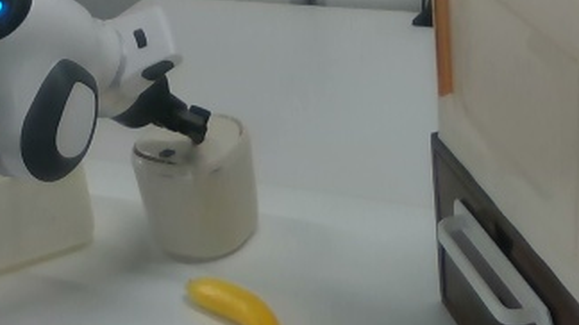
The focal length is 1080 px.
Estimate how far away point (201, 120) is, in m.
1.17
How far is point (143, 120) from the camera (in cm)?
114.2
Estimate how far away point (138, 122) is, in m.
1.14
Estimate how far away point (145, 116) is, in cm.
113.8
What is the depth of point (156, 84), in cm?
112.8
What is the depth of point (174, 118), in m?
1.17
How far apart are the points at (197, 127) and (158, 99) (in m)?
0.06
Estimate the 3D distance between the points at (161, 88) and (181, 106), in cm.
3.8
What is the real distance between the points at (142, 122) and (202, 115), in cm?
6.9
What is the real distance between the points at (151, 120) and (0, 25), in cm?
22.9
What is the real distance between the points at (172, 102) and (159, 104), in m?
0.02
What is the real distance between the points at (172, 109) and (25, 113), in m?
0.22
